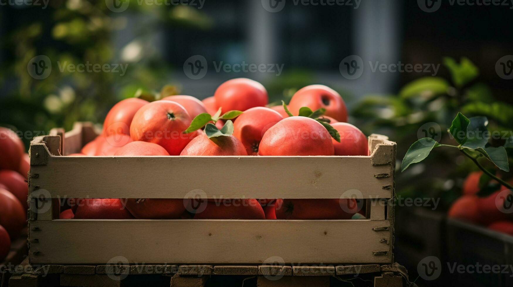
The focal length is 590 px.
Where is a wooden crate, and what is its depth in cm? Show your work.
Position in the image: (213, 184)
Opposite edges: (31, 202), (393, 210)
Span in pixels = sqrt((393 - 31)**2 + (210 - 202)**2) = 362 px
Actual span ~ 41.4 cm
Depth = focal length * actual span / span in pixels = 590 * 41.4 / 362 = 67.5 cm
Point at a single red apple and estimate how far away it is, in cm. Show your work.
Position in the image: (296, 138)
Opposite edges: (261, 139), (331, 137)
Span in pixels = sqrt((331 - 261)**2 + (139 - 137)**2) = 70 px
Actual span ~ 8.3 cm
Depth = focal length * actual span / span in pixels = 590 * 8.3 / 70 = 70.0 cm
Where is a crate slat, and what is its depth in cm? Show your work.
Position in the image: (207, 242)
Opposite edges: (32, 245), (389, 245)
Span in pixels = 389 - 32 = 357 px
Actual span ~ 40.9 cm
Depth = focal length * actual span / span in pixels = 590 * 40.9 / 357 = 67.6 cm
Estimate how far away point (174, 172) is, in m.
0.67
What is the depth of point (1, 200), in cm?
81.5
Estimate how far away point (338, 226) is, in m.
0.68
